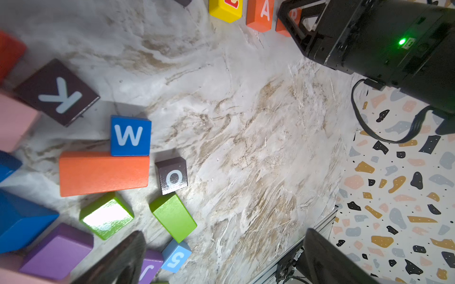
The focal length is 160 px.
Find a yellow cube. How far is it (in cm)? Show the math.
Pixel: (225, 10)
Endpoints: (209, 11), (242, 11)
Size in the image = 242 - 209 = 33 px
True size: about 3.3 cm
Distance from the camera = focal length * true size / size in the image = 160 * 3.3 / 33 = 16.0 cm
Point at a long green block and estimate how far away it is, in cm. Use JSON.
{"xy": [168, 209], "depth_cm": 17.2}
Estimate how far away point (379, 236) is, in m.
0.57
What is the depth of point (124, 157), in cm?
13.5
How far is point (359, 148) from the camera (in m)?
0.59
